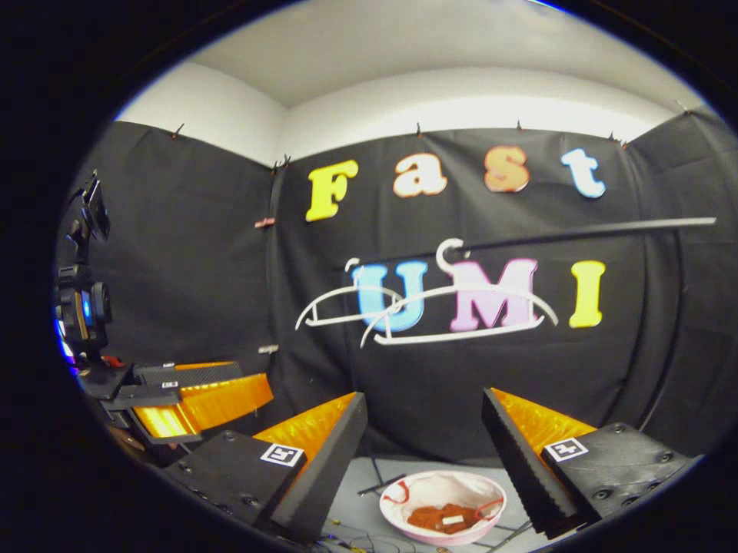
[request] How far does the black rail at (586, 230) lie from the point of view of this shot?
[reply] 20.3cm.
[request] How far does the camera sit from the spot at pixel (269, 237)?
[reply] 117.7cm.
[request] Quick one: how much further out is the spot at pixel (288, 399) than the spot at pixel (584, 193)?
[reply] 45.0cm.
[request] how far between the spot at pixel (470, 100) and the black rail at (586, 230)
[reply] 160.9cm.
